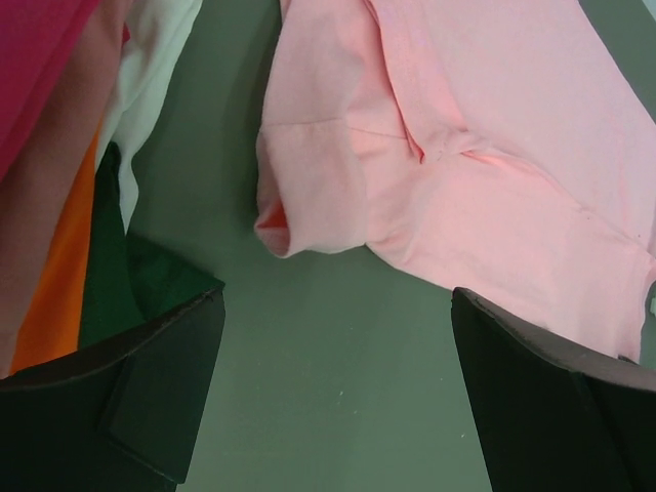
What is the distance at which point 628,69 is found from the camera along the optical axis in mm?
455

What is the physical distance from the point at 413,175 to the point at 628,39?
37.8 cm

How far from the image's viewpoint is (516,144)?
35.2cm

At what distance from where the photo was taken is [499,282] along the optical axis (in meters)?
0.35

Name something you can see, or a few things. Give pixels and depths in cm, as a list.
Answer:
- sleeve [309,196]: 20.4 cm

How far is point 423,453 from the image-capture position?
1.061 ft

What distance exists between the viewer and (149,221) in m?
0.20

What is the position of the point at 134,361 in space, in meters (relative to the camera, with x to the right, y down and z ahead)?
(-0.043, 0.025, 0.085)

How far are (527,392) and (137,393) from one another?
86 mm

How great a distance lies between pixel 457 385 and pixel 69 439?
32.4 centimetres

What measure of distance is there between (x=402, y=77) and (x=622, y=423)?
0.24 m

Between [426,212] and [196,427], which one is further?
[426,212]

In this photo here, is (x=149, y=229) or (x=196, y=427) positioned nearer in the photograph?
(x=196, y=427)

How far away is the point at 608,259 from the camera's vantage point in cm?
46.6

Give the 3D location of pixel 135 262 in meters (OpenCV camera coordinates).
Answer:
(-0.096, 0.008, 0.193)

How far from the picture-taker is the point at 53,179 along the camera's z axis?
0.397ft

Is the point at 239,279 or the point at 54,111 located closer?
the point at 54,111

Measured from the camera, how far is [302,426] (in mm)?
259
